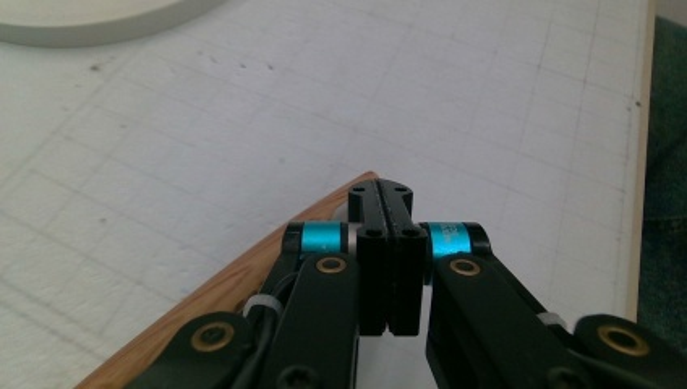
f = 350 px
| depth of the wooden handle seen at column 242, row 284 (m) | 0.10 |
| distance camera to point column 242, row 226 (m) | 0.14 |
| point column 284, row 98 camera distance (m) | 0.17 |
| point column 457, row 373 z distance from camera (m) | 0.06 |
| farther-by point column 102, row 65 vs point column 17, row 265 (m) | 0.05 |
| the wooden handle seen at column 242, row 284 / point column 284, row 98 distance (m) | 0.10 |
| line length point column 242, row 226 to point column 457, row 373 (m) | 0.10 |
